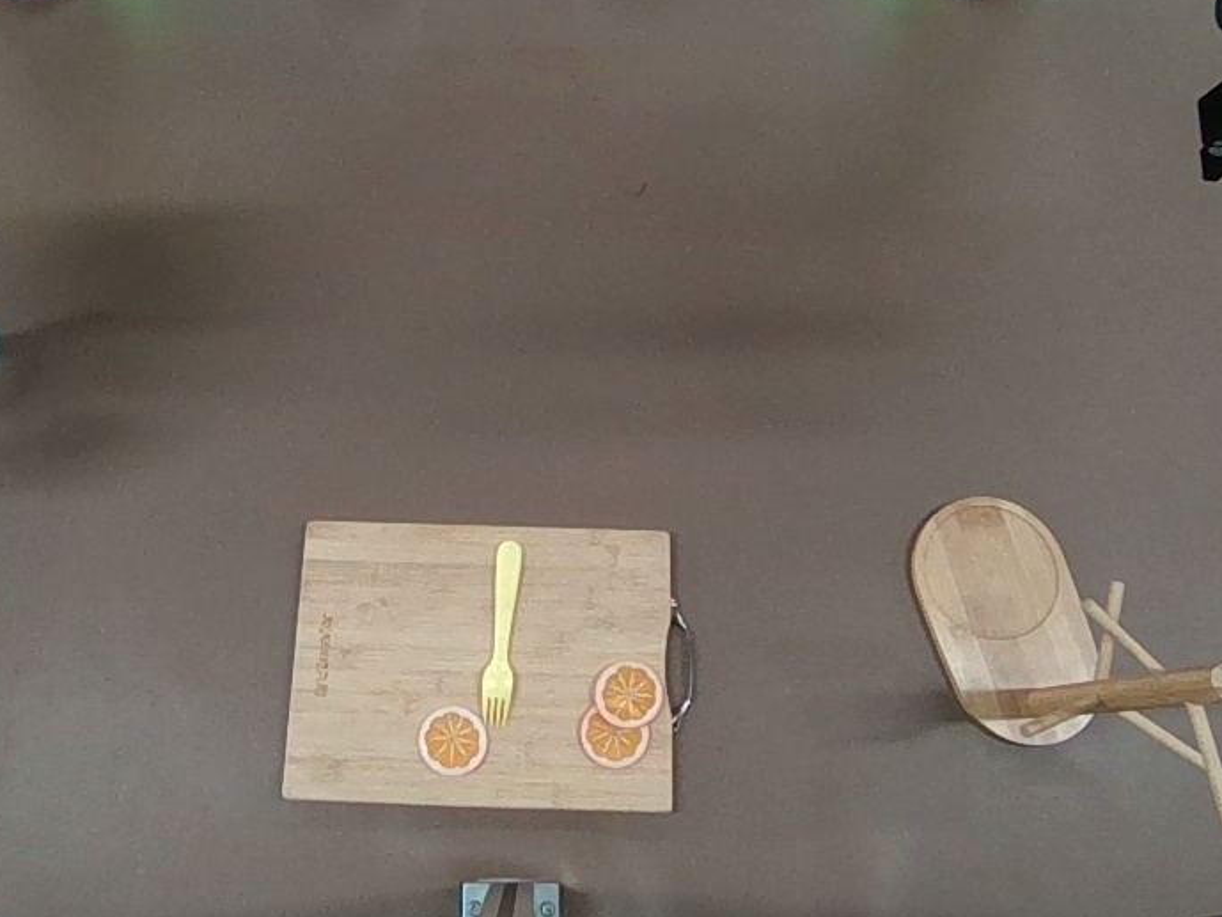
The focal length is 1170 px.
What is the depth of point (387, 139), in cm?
122.7
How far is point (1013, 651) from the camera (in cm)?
101.8
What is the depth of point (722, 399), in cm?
111.3
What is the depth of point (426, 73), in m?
1.238
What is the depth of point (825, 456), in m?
1.093
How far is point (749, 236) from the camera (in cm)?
117.4
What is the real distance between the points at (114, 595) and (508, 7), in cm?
71.9
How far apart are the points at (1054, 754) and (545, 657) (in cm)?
43.9
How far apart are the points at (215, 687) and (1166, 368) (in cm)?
93.6
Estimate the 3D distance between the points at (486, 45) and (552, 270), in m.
0.266
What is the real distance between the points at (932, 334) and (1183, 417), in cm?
24.1
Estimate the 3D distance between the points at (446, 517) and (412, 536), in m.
0.038
